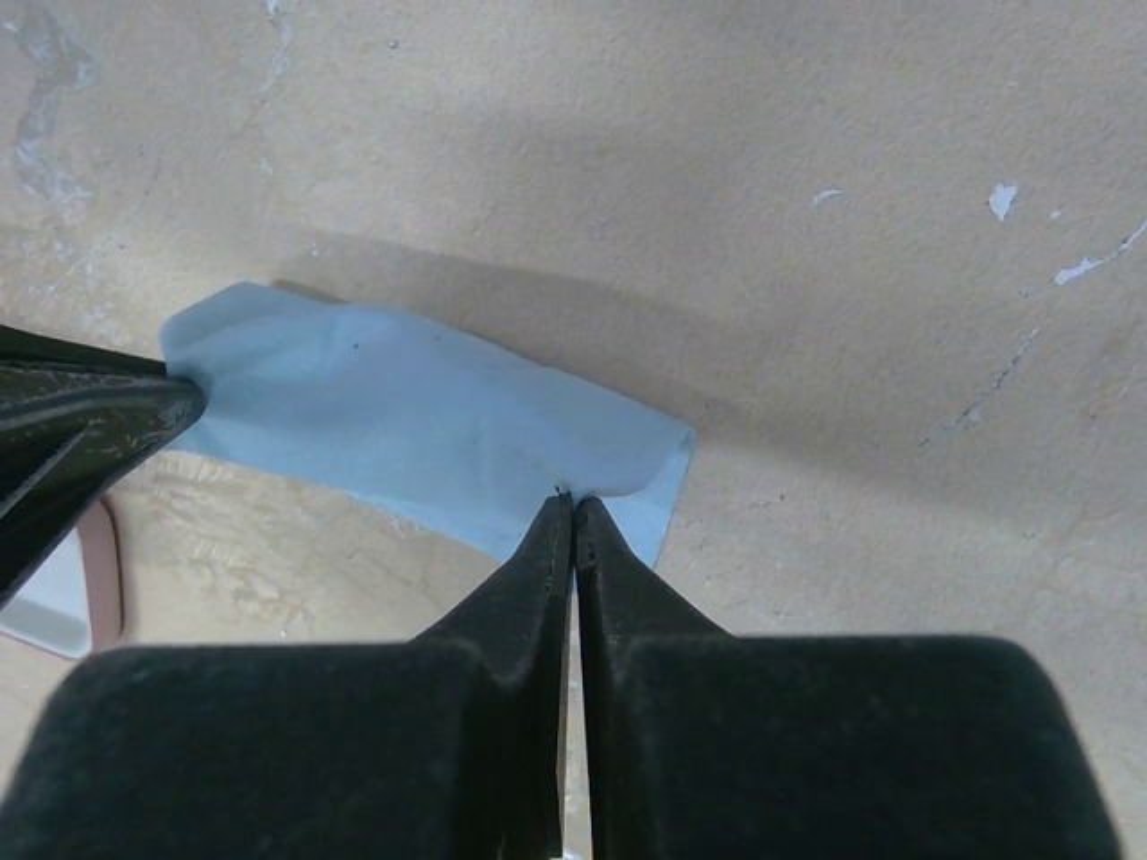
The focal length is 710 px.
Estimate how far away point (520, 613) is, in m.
0.091
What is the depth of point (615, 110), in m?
0.170
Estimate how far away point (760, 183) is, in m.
0.165
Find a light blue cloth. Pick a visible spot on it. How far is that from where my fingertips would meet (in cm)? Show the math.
Where the fingertips would meet: pixel (579, 514), depth ≈ 15.0 cm
Light blue cloth: pixel (380, 404), depth ≈ 16.6 cm
Ahead = object depth − fingertip depth = 16.6 − 15.0 = 1.6 cm
Right of the fingertips ≈ -4.7 cm
Down from the fingertips ≈ -2.4 cm
Total distance = √(ahead² + right² + down²) = √(1.6² + (-4.7)² + (-2.4)²) = 5.5 cm
